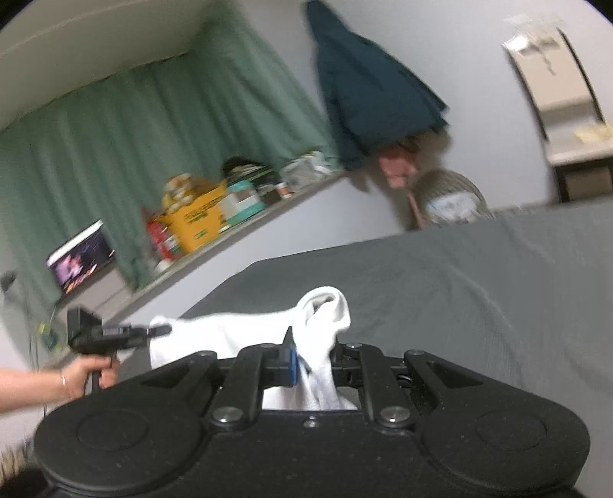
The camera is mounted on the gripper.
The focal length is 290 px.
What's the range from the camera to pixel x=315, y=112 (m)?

1.341 m

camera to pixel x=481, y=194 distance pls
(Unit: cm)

133.5 cm

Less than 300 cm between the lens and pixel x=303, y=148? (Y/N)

Y

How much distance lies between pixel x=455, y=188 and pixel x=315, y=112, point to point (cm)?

87.5 cm

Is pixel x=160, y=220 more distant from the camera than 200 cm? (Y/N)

N

